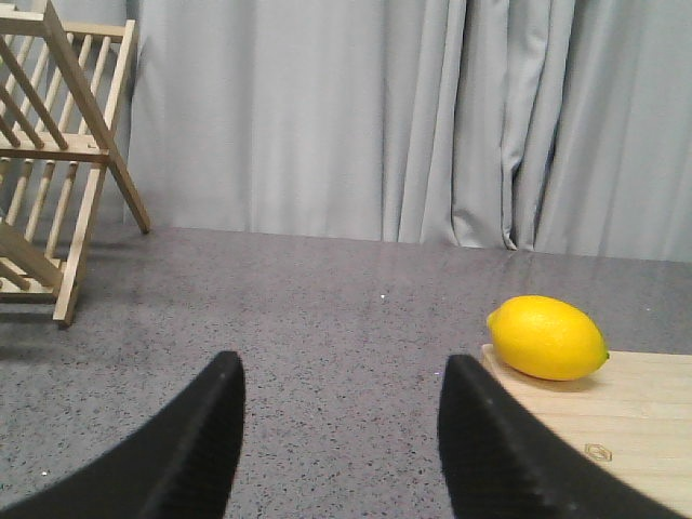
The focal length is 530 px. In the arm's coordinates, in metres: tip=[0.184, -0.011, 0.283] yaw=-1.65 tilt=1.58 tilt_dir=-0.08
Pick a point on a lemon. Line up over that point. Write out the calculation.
Lemon: at (544, 335)
Where the gripper would land: below the picture
Gap right in the picture ≈ 0.161 m
Gap up in the picture ≈ 0.255 m
Picture right, in the arm's axes = (cos(yaw), sin(yaw)) = (cos(-1.65), sin(-1.65)) = (-0.079, -0.997)
Picture up, in the arm's axes = (-sin(yaw), cos(yaw)) = (0.997, -0.079)
Move = gap right × picture right + gap up × picture up = 0.161 × (-0.079, -0.997) + 0.255 × (0.997, -0.079) = (0.242, -0.181) m
New position = tip + move = (0.184, -0.011) + (0.242, -0.181) = (0.426, -0.192) m
Length of the move = √(0.242² + (-0.181)²) = 0.302 m
Already lined up (within 0.02 m)? 0.302 ≥ 0.02, so no
